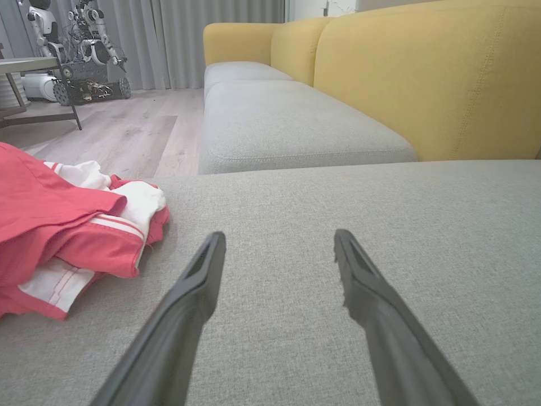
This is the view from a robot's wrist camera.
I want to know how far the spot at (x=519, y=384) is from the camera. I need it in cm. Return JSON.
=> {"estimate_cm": 17.3}
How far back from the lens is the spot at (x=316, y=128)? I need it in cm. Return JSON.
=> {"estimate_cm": 73.3}
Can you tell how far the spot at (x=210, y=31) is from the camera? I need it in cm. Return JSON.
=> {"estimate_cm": 256.7}
